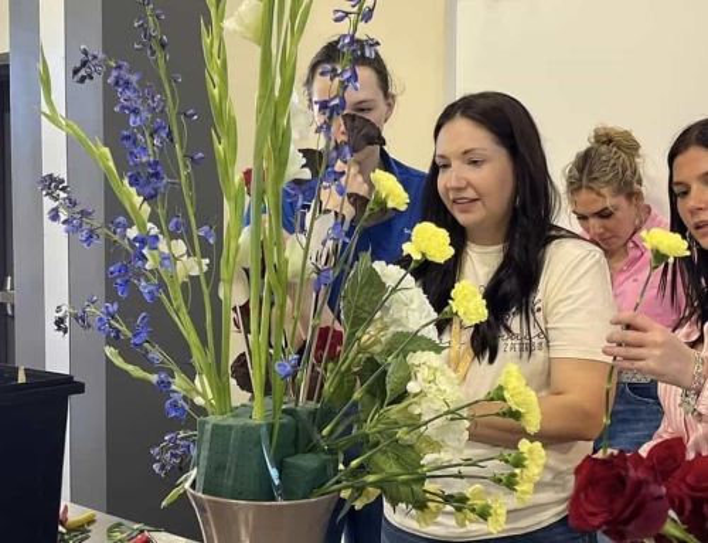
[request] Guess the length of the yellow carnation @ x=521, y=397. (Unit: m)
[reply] 0.08 meters.
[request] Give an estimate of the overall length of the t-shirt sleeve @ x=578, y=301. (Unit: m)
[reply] 0.20 meters.
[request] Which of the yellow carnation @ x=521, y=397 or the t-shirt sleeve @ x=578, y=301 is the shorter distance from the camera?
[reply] The yellow carnation.
